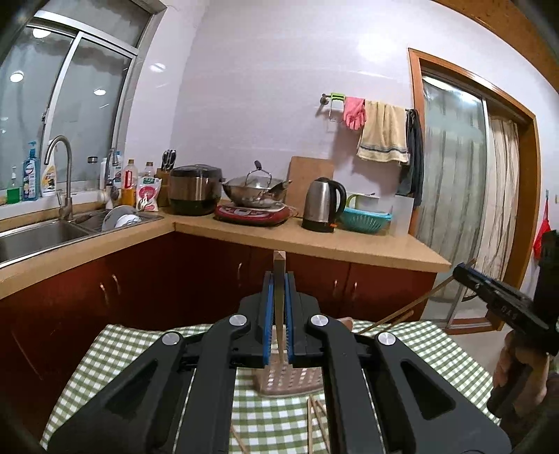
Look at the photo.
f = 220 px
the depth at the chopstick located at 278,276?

11cm

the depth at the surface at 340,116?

113cm

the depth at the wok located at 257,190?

92cm

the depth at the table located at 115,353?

32cm

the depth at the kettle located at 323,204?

91cm

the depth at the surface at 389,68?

99cm

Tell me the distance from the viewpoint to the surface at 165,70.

111cm

